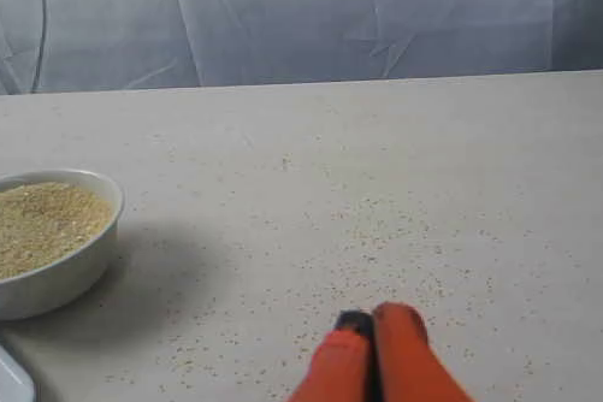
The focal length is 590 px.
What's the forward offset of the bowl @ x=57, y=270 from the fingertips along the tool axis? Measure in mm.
212mm.
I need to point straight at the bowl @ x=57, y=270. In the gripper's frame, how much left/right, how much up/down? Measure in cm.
Left: 18.0cm, down: 8.8cm.
